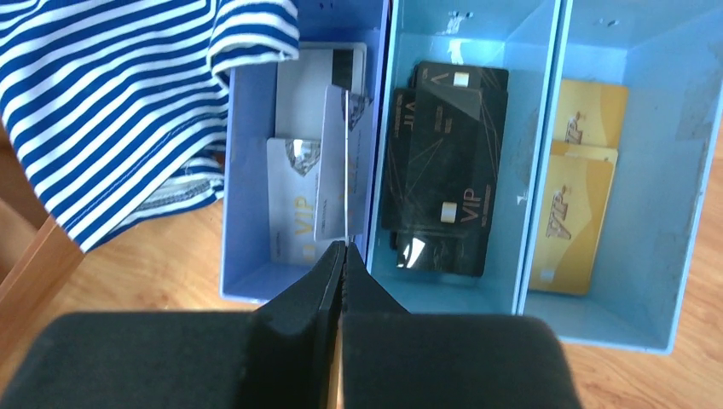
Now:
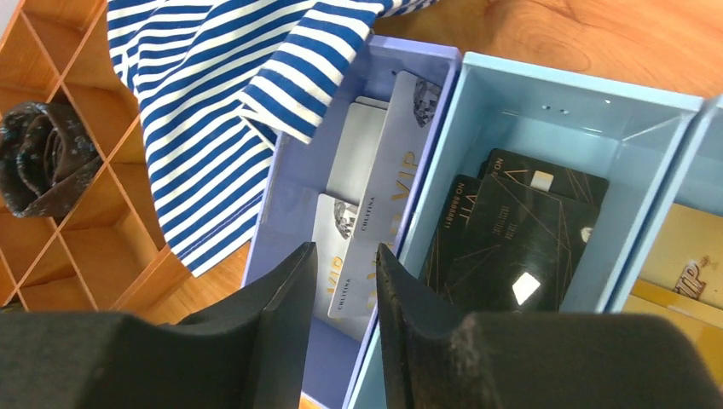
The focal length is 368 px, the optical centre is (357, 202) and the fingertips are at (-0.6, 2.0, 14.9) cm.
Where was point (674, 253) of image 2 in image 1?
[562, 115]
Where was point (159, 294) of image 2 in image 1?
[42, 291]
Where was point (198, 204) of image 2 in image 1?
[84, 165]
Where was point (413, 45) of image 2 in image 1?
out of view
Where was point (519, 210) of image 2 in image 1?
[450, 107]
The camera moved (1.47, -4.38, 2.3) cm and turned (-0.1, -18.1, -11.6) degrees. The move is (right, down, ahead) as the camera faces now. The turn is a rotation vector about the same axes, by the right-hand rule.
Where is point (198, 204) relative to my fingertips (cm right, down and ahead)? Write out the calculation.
Same point in image 1: (84, 165)
Lens distortion: small
Without the rotation = (84, 165) rotated by (0.1, 18.1, 11.6) degrees = (244, 135)
Disparity in y = 135 - 204 = -69 px
Pixels from centre = 135 - 202 = -67 px
Depth = (focal length × move down - pixels from centre × move ahead) / disparity = (368 × (-4.38) - (-67) × 2.3) / (-69) = (-1611.84 - (-154.1)) / (-69) = -1457.74 / (-69) = 21.1 cm
Right of the camera = (x - centre x) × depth / focal length = (198 - 357) × 21.1 / 368 = -9.1 cm
Down from the camera = (y - centre y) × depth / focal length = (204 - 202) × 21.1 / 368 = 0.1 cm
From the fingertips = (right, down, depth) - fingertips = (-9.1, 0.1, 21.1) - (-0.6, 2.0, 14.9) = (-8.5, -1.9, 6.2) cm
Between the fingers? no
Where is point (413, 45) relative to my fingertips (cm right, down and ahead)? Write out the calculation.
Same point in image 1: out of view, so can't triangulate
Depth by eye ≈ 14.2 cm
Right of the camera = (x - centre x) × depth / focal length = (413 - 357) × 14.2 / 368 = 2.2 cm
Down from the camera = (y - centre y) × depth / focal length = (45 - 202) × 14.2 / 368 = -6.1 cm
From the fingertips = (right, down, depth) - fingertips = (2.2, -6.1, 14.2) - (-0.6, 2.0, 14.9) = (2.8, -8.1, -0.7) cm
Between the fingers? no
